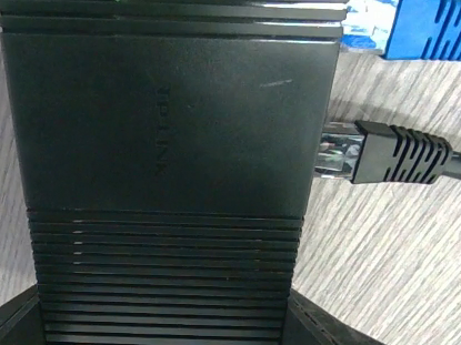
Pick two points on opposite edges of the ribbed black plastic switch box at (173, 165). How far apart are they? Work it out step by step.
True size: about 6.2 cm
Opposite edges: (22, 164), (313, 167)
Size in the image = sqrt((313 - 22)^2 + (167 - 164)^2) = 291 px
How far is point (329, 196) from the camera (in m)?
0.14
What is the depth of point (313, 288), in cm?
15.8
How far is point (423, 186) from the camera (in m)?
0.14
